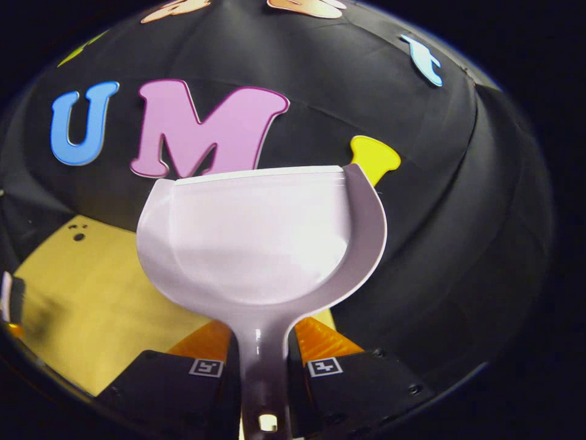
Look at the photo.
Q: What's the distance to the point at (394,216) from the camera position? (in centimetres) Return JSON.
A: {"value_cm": 59}
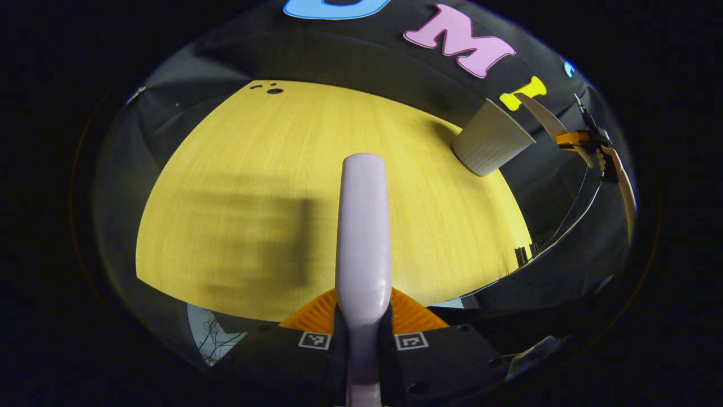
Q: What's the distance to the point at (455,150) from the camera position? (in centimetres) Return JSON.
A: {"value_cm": 52}
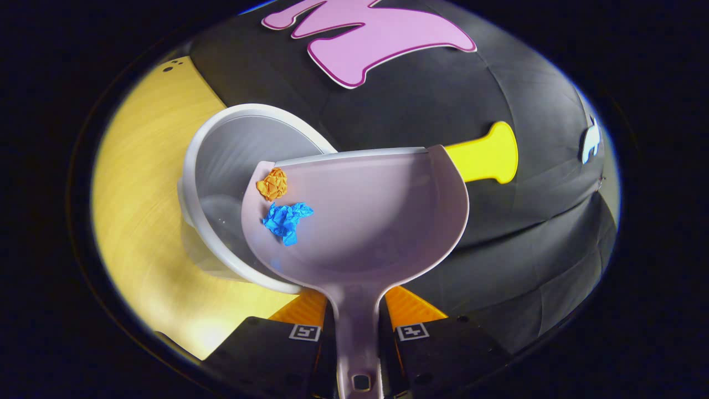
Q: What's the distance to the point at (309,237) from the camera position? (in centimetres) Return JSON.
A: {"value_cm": 15}
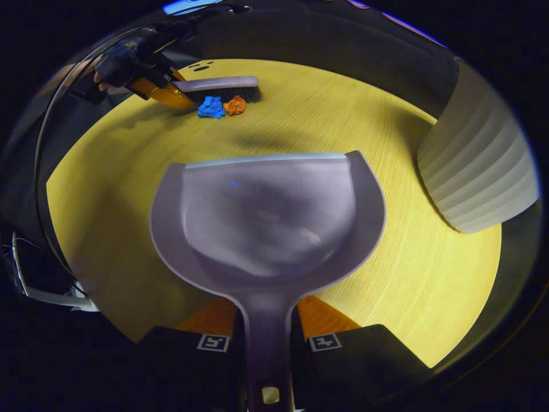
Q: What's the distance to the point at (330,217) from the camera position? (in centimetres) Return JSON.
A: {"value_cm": 16}
